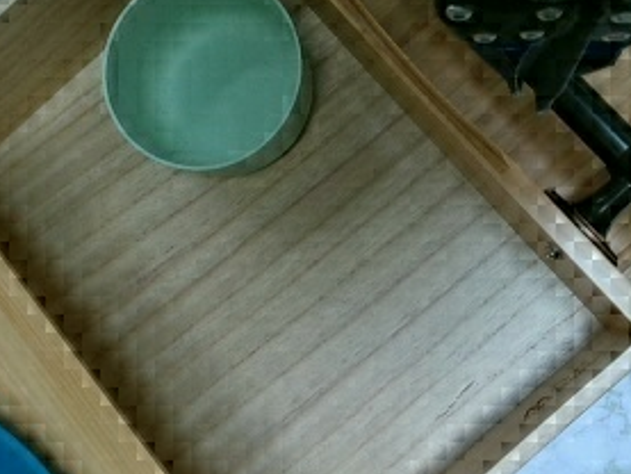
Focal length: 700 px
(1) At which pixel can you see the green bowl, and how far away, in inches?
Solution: x=206, y=71, 17 inches
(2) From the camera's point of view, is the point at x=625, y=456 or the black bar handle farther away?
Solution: the point at x=625, y=456
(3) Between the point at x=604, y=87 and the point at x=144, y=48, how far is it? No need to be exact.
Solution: 11 inches
